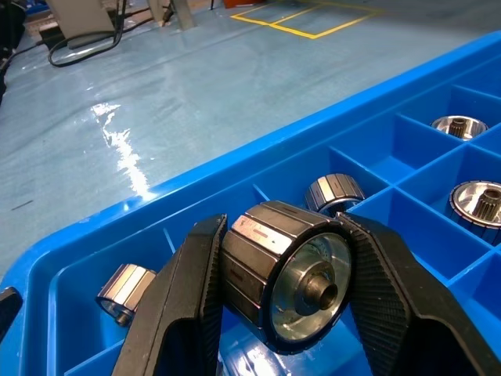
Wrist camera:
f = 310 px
I need the width of the metal roller at <286, 260>. Give it in millimetres. Reply in plain English.

To fit around the metal roller at <286, 260>, the fingers should spread 38 mm.

How much distance separates the camera from the blue tray at <376, 137>? Give it in millimetres. Reply in plain English.

Seen from the camera, the blue tray at <376, 137> lies at a depth of 198 mm.

